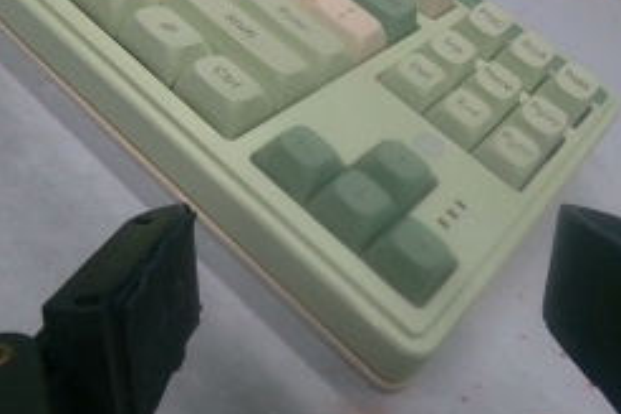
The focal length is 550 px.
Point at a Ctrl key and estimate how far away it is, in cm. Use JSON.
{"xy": [225, 94], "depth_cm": 14.4}
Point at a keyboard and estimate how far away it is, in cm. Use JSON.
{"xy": [369, 124], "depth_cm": 16.3}
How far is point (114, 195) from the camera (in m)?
0.15
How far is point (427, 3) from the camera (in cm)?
20.1
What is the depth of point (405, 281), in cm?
13.1
